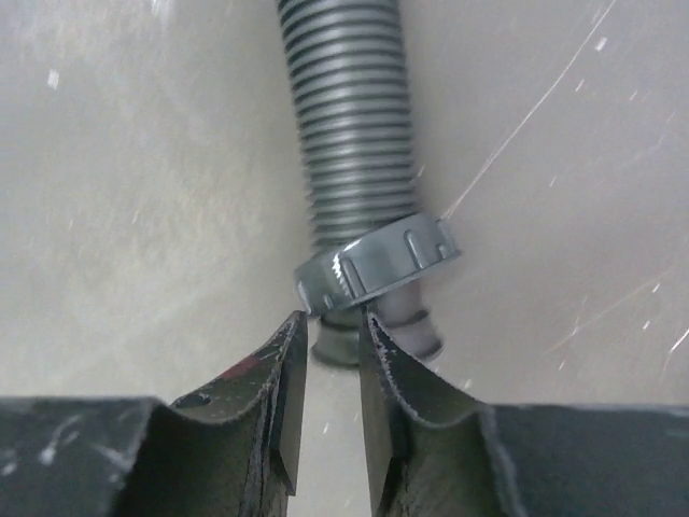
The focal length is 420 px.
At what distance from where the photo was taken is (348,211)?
0.494 feet

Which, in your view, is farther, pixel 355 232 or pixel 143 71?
pixel 143 71

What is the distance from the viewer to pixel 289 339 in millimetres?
112

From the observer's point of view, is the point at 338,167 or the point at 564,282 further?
the point at 564,282

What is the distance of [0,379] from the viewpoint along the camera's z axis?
0.192 metres

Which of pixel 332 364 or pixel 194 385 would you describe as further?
pixel 194 385

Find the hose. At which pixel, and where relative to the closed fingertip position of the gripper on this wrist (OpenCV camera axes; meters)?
(350,120), offset (0.006, -0.070, -0.001)

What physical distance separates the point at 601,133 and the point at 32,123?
0.259 meters

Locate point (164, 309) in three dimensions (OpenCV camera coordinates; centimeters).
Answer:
(-8.4, 2.2, 19.6)

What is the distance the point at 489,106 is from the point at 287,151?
9.6 centimetres

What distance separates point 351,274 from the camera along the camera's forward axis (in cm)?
14.2

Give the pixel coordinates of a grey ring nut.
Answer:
(377, 264)

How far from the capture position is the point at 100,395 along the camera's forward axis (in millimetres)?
201

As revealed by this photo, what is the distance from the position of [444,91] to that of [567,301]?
126mm

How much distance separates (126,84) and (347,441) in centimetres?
19.8

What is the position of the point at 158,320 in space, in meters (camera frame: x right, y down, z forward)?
(-0.087, 0.027, 0.196)

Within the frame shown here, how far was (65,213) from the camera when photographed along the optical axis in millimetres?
182

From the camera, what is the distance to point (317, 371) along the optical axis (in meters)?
0.212

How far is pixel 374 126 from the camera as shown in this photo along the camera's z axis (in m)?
0.149
